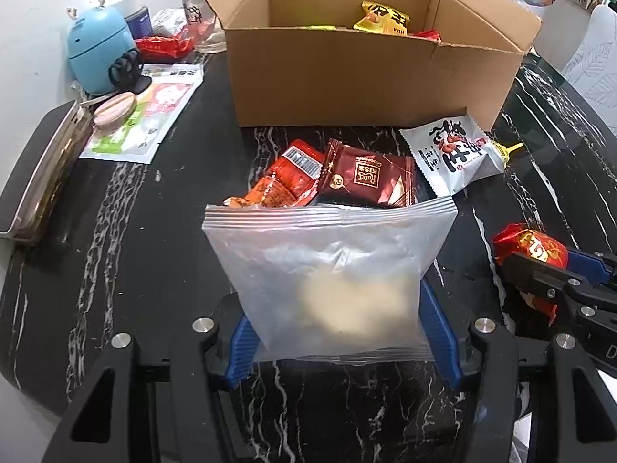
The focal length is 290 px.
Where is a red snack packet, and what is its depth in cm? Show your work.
Pixel: (354, 176)
Edge pixels: (323, 166), (414, 187)
Apparent size = √((414 - 323)² + (187 - 166)²) = 93 px
Actual size ≈ 6.4 cm
Depth = focal length × actual size / apparent size = 290 × 6.4 / 93 = 20.0 cm
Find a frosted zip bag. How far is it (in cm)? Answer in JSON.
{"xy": [324, 279], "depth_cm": 9.0}
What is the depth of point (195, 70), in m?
0.284
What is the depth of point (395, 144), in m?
0.230
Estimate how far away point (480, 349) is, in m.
0.067
